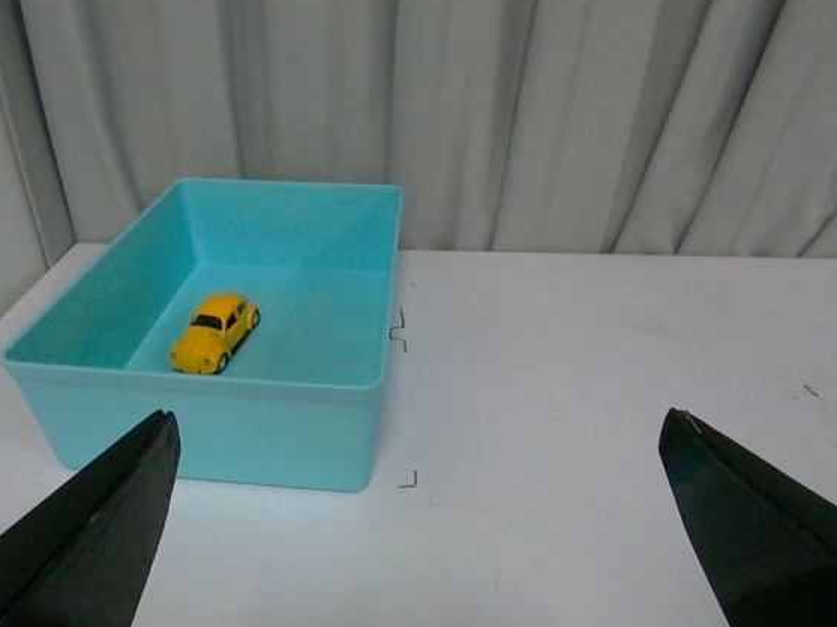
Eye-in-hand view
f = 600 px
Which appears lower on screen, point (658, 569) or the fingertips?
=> In the image, point (658, 569) appears lower than the fingertips.
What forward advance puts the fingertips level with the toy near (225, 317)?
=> 0.337 metres in the pointing direction.
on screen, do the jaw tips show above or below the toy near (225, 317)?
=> The jaw tips appear below the toy near (225, 317) in the picture.
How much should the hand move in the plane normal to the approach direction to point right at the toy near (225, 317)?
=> Aligning the claw with the toy near (225, 317) in the gripper frame takes 0.115 metres to the left and 0.196 metres down.
